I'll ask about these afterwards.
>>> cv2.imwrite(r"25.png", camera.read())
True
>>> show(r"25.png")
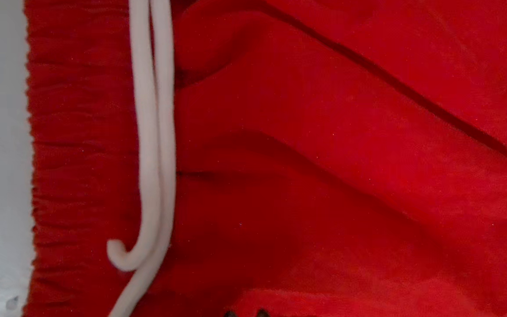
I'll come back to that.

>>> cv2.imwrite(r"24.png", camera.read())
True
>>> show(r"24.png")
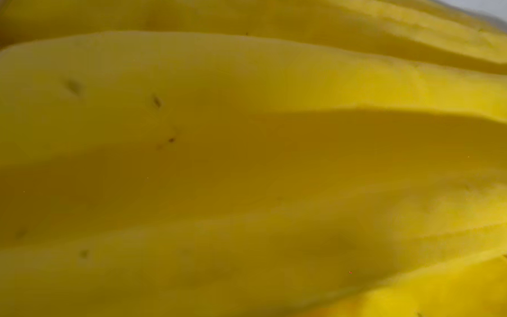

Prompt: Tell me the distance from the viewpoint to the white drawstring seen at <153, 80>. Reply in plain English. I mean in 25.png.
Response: Somewhere near 0.095 m.

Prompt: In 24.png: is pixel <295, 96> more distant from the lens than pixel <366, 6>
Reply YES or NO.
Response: NO.

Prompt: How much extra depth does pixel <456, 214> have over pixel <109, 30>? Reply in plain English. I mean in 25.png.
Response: Something like 0.048 m.

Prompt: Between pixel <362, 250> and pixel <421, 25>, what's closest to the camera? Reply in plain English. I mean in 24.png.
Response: Should be pixel <362, 250>.

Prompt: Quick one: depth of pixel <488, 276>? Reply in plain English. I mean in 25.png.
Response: It's about 0.151 m away.

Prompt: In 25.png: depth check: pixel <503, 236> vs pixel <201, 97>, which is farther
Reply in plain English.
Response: Pixel <503, 236>, it's more distant.

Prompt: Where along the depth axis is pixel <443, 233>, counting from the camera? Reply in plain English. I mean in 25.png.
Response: The depth is 0.144 m.

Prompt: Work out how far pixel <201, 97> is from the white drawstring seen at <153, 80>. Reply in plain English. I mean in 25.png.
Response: ~0.017 m

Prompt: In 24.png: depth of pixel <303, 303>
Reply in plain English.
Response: Around 0.100 m.

